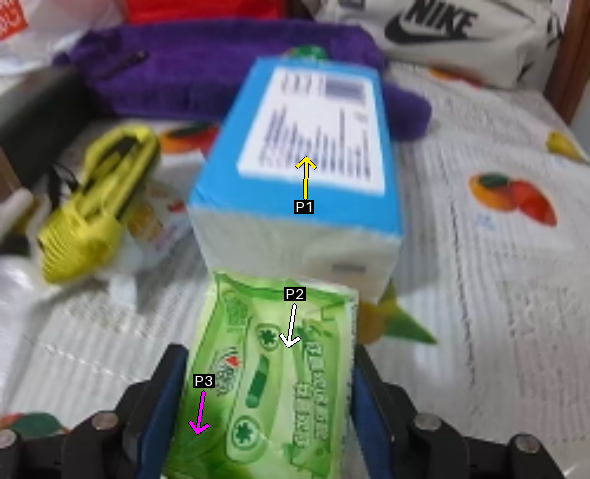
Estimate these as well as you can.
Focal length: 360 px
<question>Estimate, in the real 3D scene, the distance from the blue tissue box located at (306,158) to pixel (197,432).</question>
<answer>Looks like 118mm.</answer>
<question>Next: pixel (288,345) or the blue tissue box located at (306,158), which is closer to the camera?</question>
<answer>Pixel (288,345).</answer>
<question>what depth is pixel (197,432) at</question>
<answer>83mm or so.</answer>
